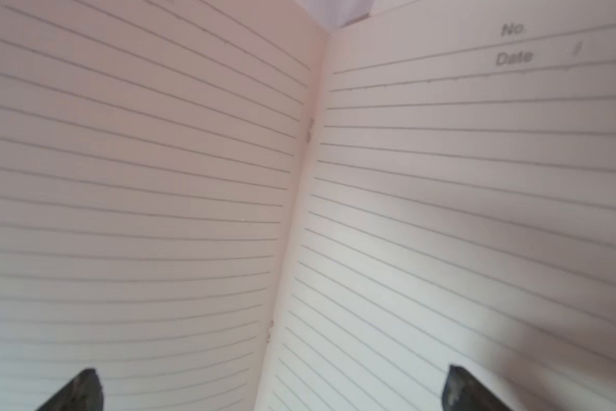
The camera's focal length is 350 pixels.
<question>Find: distance between gripper tips and the notebook near (x=261, y=213). Tell me briefly.</question>
<answer>The distance separating the notebook near (x=261, y=213) from the fingertips is 0.088 m.</answer>
